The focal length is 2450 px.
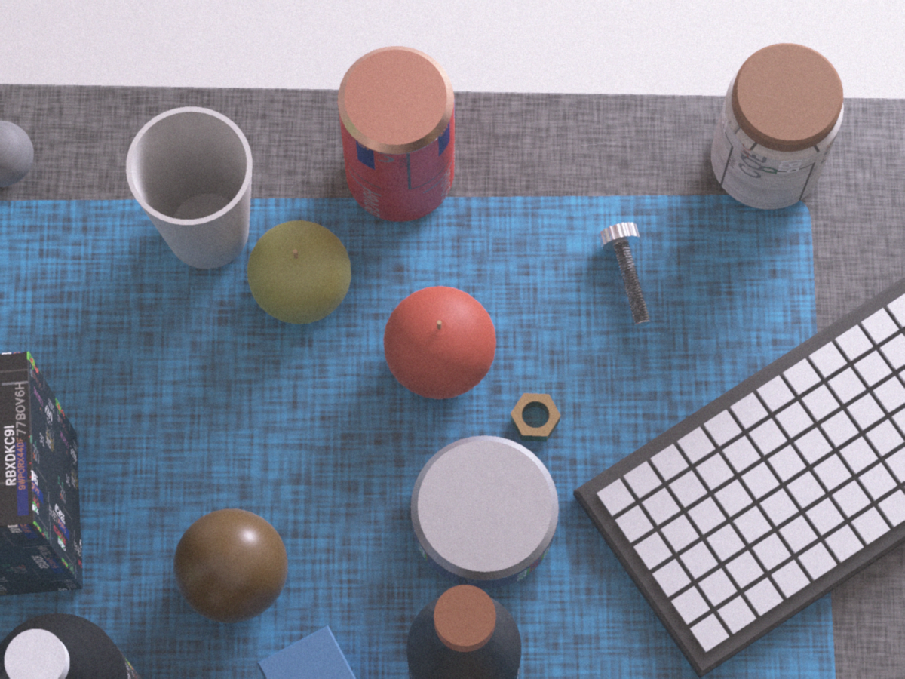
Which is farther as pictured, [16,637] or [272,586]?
[272,586]

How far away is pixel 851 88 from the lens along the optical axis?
98.99 inches

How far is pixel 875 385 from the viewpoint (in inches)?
57.05

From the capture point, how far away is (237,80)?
2.517 metres

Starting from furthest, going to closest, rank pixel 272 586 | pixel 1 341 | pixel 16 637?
pixel 1 341
pixel 272 586
pixel 16 637

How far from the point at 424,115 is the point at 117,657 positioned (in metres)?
0.351

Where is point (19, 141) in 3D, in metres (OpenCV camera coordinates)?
(-0.260, -0.119, 1.474)

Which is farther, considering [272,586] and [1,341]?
[1,341]

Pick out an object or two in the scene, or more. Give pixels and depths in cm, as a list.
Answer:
- ball (230, 566): 136.7 cm

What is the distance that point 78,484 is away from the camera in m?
1.445

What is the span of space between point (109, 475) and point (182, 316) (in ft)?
0.348

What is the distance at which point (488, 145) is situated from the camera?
1510 millimetres

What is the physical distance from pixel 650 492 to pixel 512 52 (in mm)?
1162

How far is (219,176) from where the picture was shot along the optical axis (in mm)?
1470

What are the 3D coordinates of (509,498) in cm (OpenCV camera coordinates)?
(3.3, 9.1, 140.8)

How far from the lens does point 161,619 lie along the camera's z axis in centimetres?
142.3

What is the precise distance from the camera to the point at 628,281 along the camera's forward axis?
1467 millimetres

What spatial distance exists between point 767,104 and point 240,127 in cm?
33.0
